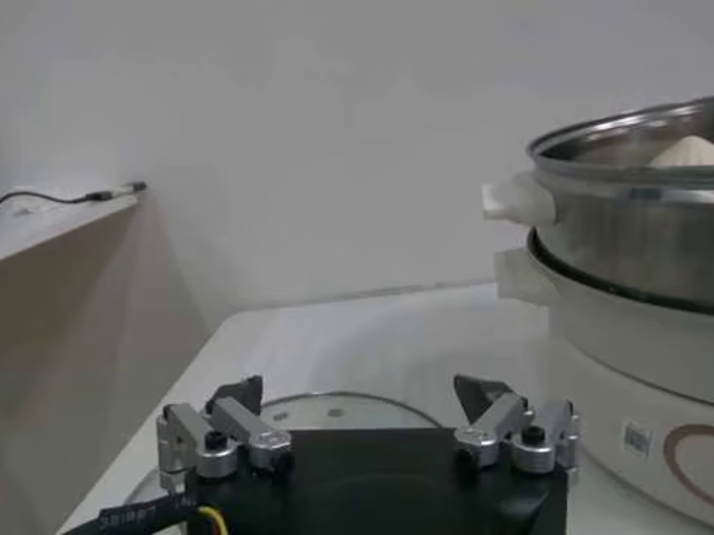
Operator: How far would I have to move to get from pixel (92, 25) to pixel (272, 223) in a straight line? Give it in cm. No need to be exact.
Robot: Around 36 cm.
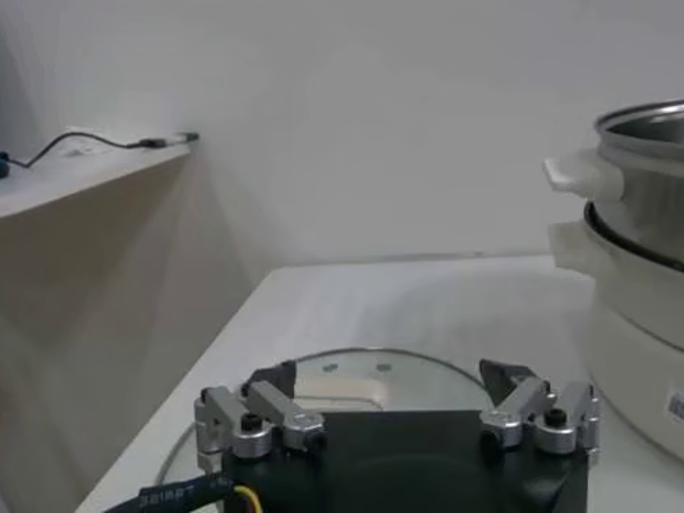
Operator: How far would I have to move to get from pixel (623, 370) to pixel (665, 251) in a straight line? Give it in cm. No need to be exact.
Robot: Around 10 cm.
